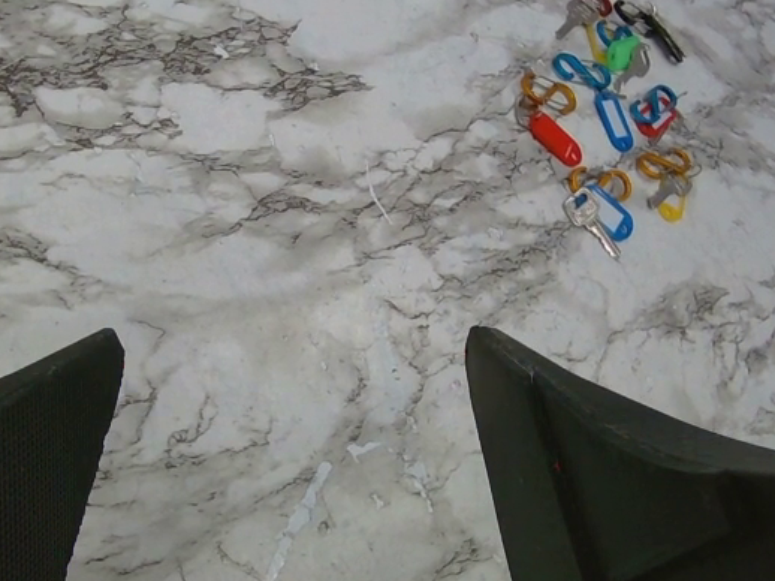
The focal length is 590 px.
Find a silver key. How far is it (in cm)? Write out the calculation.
Pixel: (581, 207)
Edges: (573, 193), (605, 249)
Size in the image = √((605 − 573)² + (249 − 193)²) = 64 px
Physical size ≈ 4.3 cm
Distance = focal length × physical size / size in the image = 590 × 4.3 / 64 = 39.6 cm
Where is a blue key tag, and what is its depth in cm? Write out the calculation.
Pixel: (611, 111)
Edges: (602, 92), (627, 149)
Size in the image = √((627 − 602)² + (149 − 92)²) = 62 px
Physical size ≈ 4.7 cm
Distance = focal length × physical size / size in the image = 590 × 4.7 / 62 = 44.7 cm
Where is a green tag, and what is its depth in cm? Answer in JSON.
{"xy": [621, 50], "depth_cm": 44.7}
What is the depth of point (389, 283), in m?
0.32
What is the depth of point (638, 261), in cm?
40.1
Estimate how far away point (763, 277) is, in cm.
45.0
